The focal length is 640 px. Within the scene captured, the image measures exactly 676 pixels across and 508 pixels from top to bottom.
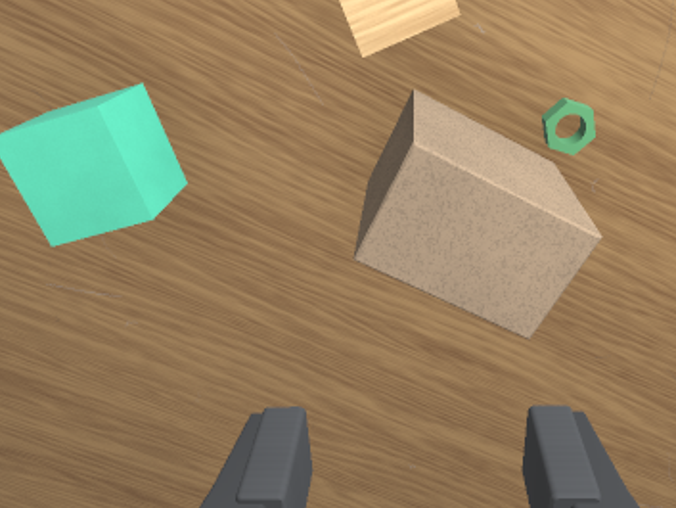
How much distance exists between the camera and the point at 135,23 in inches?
10.87

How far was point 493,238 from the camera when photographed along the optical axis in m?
0.207

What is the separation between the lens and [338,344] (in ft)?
1.081

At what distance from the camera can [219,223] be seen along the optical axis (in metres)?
0.308

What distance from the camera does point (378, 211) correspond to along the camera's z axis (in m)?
0.208

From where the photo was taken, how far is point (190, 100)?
286mm

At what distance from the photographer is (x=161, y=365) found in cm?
34.6

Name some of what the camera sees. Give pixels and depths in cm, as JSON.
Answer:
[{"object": "box", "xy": [472, 219], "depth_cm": 20.5}, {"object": "nut", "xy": [579, 137], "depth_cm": 26.7}, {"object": "block", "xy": [92, 165], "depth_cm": 25.5}]

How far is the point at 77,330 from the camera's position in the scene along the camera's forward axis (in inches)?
13.46
